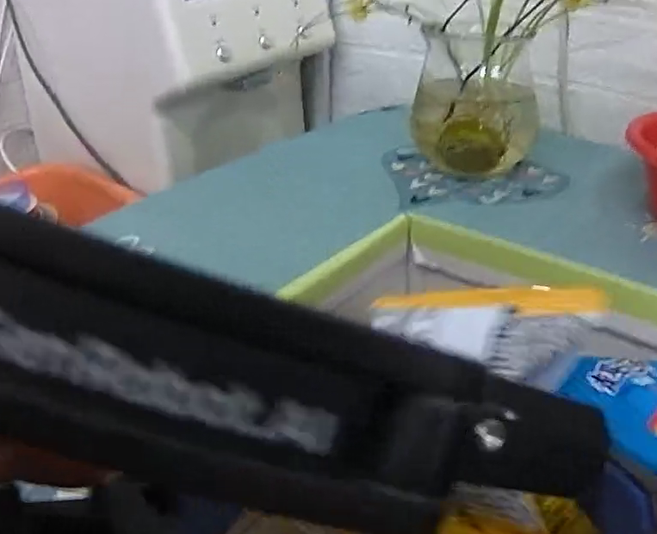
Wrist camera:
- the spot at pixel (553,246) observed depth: 16.2 in
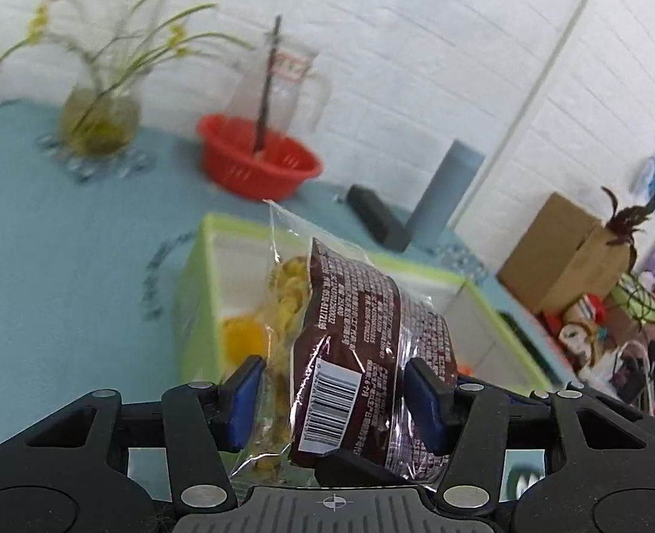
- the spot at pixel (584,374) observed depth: 30.8 in
